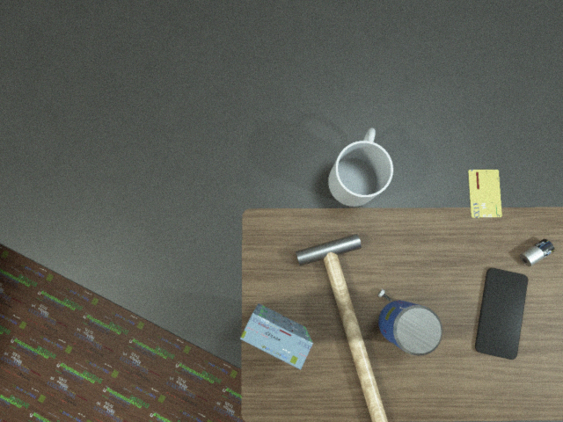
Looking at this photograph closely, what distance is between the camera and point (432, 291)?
79.3cm

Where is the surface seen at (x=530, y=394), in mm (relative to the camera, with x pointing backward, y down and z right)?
(-772, 310, 420)

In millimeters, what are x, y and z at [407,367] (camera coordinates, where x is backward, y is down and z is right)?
(-777, 265, 215)

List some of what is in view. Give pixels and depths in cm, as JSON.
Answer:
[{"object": "battery", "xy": [537, 252], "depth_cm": 77.7}, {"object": "card", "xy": [485, 193], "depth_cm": 81.4}]

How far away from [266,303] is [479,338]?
36.6cm

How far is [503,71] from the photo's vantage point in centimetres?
84.4

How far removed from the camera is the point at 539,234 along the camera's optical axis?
806 mm

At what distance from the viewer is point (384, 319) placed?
29.14 inches

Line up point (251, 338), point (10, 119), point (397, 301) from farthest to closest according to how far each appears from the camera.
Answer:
point (10, 119) > point (397, 301) > point (251, 338)

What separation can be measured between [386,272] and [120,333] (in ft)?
3.403

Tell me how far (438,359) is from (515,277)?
19.4cm

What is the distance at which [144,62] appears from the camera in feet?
2.763

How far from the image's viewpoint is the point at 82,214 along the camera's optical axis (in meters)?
0.807

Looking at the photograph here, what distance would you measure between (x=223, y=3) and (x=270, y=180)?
0.351 meters

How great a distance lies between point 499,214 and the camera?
809mm

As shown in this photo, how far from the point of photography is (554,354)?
78.1 cm

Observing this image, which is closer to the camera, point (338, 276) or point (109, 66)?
point (338, 276)

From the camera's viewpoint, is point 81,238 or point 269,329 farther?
point 81,238
